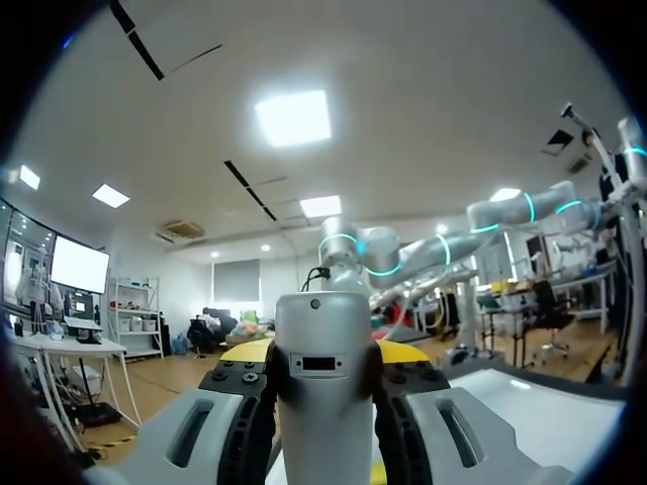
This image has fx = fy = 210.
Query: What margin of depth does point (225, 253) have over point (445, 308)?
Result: Roughly 2.9 feet
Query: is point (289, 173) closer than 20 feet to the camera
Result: Yes
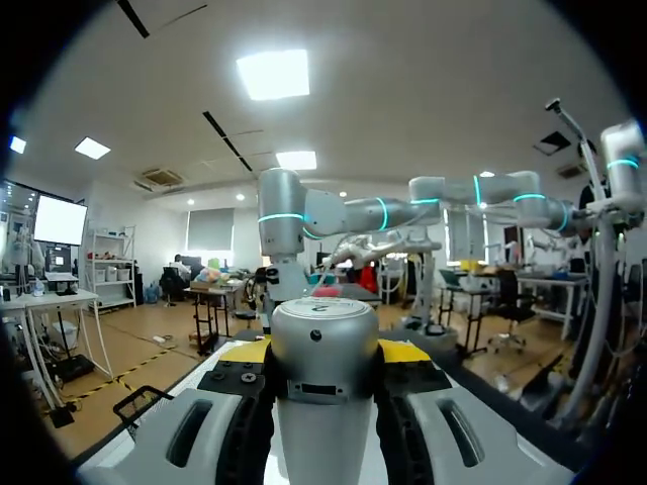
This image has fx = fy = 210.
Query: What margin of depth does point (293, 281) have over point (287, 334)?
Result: Roughly 1.2 feet
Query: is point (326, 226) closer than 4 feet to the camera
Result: Yes
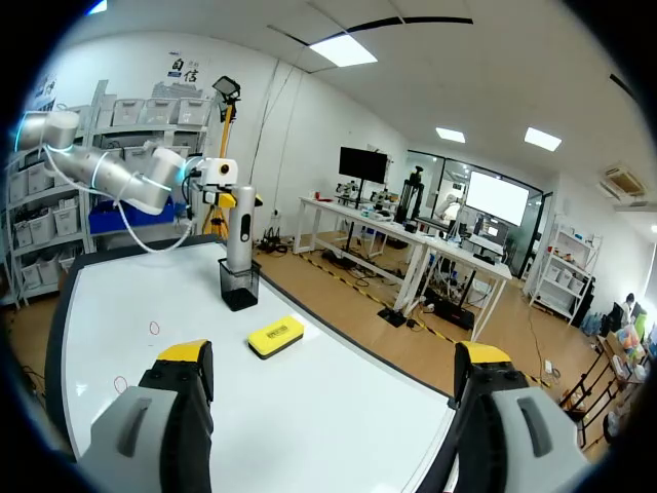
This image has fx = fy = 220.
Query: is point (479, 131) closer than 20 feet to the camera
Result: Yes
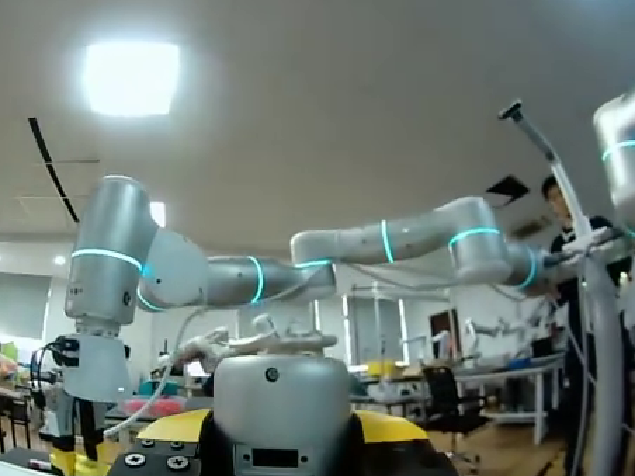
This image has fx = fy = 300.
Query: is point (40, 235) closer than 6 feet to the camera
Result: No
